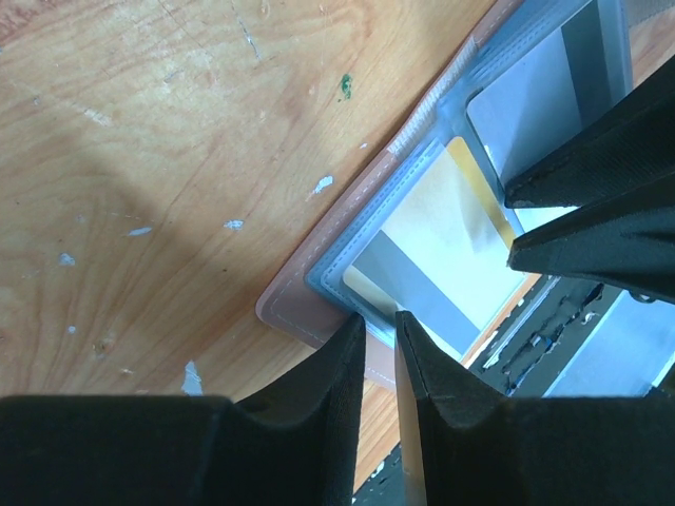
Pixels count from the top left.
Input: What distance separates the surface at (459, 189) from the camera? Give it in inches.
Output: 5.8 in
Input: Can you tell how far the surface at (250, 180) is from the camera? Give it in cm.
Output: 11.0 cm
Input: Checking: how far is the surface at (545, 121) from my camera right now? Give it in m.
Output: 0.153 m
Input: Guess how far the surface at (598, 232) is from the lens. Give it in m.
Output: 0.123 m
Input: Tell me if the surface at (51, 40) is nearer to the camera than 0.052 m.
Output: no
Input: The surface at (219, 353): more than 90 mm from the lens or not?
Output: yes
